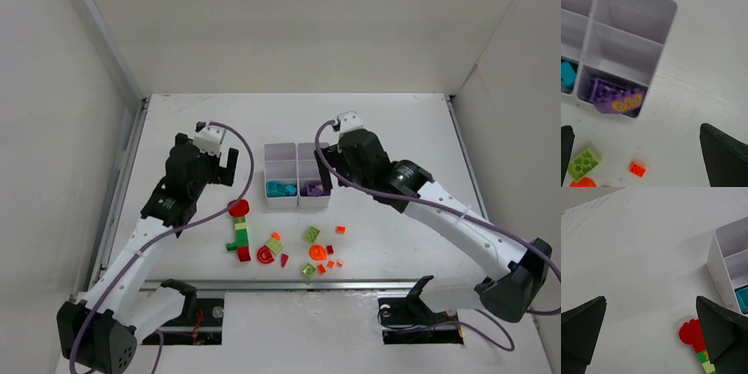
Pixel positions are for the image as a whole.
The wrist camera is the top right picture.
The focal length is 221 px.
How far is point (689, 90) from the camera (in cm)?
38.3
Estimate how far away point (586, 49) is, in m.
0.28
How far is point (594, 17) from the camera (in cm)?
26.9
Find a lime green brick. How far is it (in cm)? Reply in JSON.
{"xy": [583, 163], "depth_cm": 34.8}
